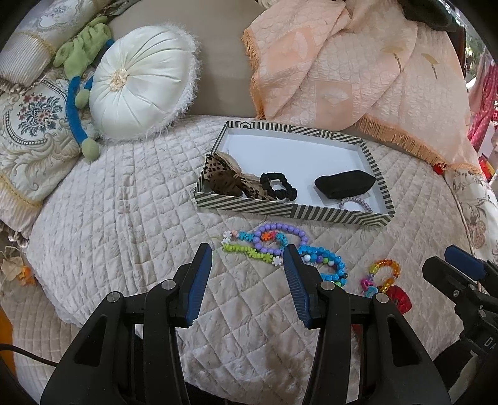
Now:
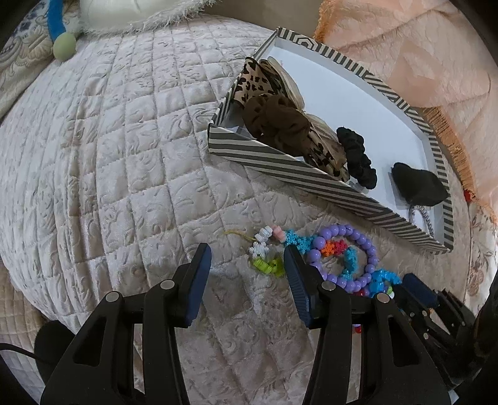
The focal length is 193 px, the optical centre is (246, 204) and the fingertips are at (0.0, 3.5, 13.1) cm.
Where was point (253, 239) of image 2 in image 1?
[222, 238]
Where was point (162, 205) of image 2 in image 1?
[179, 232]
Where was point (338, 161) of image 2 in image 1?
[262, 192]
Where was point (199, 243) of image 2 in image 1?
[200, 244]
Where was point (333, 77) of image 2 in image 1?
[269, 139]
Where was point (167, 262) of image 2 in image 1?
[183, 255]
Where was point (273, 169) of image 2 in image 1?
[228, 206]
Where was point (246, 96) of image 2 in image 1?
[210, 175]
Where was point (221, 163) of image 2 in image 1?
[205, 210]
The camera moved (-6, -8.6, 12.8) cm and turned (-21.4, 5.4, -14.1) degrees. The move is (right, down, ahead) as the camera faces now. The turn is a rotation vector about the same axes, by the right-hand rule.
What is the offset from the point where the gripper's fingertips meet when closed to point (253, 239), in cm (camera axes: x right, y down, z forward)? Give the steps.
In image 1: (222, 238)
Lens distortion: small
Without the rotation = (222, 238) rotated by (21.4, -5.4, 14.1) degrees = (204, 156)
Shift in y = 156 - 239 = -83 px
Pixels from centre = 156 - 204 = -48 px
Depth = (focal length * move down - pixels from centre * move ahead) / shift = (193 * (-8.6) - (-48) * 12.8) / (-83) = (-1659.8 - (-614.4)) / (-83) = -1045.4 / (-83) = 12.6 cm
Right of the camera = (x - centre x) * depth / focal length = (253 - 246) * 12.6 / 193 = 0.5 cm
Down from the camera = (y - centre y) * depth / focal length = (239 - 204) * 12.6 / 193 = 2.3 cm
From the fingertips = (right, down, depth) - fingertips = (0.5, 2.3, 12.6) - (0.0, 3.5, 13.1) = (0.5, -1.2, -0.5) cm
Between the fingers? maybe
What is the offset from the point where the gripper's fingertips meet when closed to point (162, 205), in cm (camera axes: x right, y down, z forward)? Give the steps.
In image 1: (179, 232)
Lens distortion: small
Without the rotation = (179, 232) rotated by (21.4, -5.4, 14.1) degrees = (159, 138)
Shift in y = 138 - 205 = -67 px
Pixels from centre = 138 - 204 = -66 px
Depth = (focal length * move down - pixels from centre * move ahead) / shift = (193 * (-8.6) - (-66) * 12.8) / (-67) = (-1659.8 - (-844.8)) / (-67) = -815 / (-67) = 12.2 cm
Right of the camera ≈ -5.7 cm
Down from the camera ≈ 0.1 cm
From the fingertips = (right, down, depth) - fingertips = (-5.7, 0.1, 12.2) - (0.0, 3.5, 13.1) = (-5.7, -3.4, -0.9) cm
Between the fingers? no
